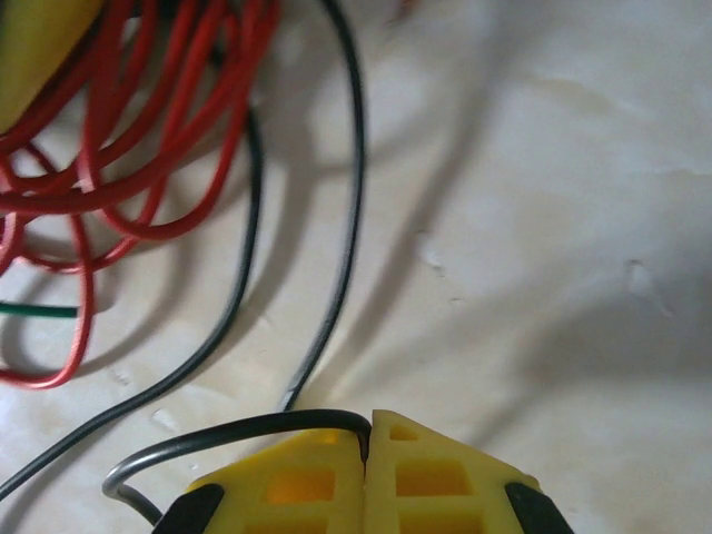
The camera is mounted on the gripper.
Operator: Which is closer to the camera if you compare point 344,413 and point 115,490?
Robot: point 344,413
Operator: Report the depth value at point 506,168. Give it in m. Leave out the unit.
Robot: 0.100
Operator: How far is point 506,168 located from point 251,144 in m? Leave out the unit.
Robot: 0.059
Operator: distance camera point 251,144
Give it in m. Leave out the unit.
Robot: 0.101
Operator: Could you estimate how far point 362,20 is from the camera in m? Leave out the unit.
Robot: 0.097
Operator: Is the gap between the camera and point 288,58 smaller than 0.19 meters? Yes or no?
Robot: yes
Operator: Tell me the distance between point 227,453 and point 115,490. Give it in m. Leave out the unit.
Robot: 0.029
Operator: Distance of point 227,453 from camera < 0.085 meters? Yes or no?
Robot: no
